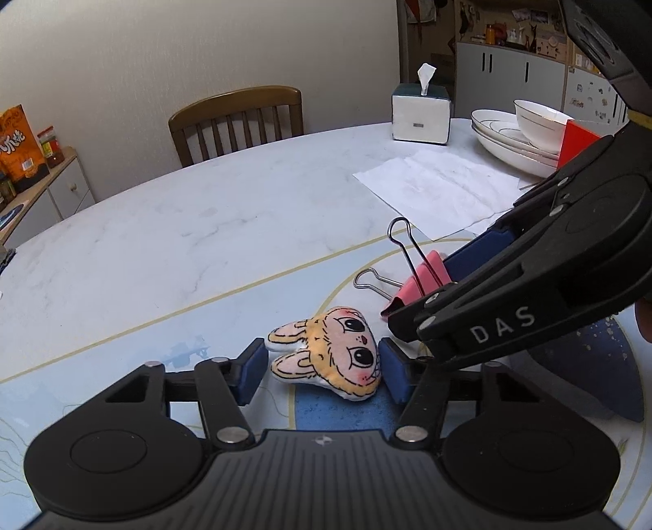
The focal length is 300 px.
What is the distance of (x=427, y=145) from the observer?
1.343 ft

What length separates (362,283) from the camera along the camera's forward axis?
0.215 meters

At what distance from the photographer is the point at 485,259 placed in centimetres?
16.4

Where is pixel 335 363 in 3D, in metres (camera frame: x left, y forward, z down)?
(-0.006, 0.136, 0.042)

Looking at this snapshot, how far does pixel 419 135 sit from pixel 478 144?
10.6 cm

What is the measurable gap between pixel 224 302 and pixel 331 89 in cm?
110.7

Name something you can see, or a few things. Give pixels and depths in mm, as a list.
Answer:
- plush (328,353): 138 mm
- table (212,212): 310 mm

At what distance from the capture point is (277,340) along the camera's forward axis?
0.484 ft

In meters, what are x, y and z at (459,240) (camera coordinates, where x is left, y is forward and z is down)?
(-0.116, 0.241, -0.027)

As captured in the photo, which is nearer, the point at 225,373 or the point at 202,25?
the point at 225,373

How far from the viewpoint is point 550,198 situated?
0.116m

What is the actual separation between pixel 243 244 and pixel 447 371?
210 millimetres

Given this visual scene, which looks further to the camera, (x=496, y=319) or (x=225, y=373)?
(x=225, y=373)

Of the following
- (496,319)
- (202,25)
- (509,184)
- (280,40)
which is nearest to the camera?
(496,319)

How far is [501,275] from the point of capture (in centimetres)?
7.6

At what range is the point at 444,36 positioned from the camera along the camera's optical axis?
1924 mm

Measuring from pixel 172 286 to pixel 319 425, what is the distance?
163mm

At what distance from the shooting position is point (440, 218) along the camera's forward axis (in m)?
0.264
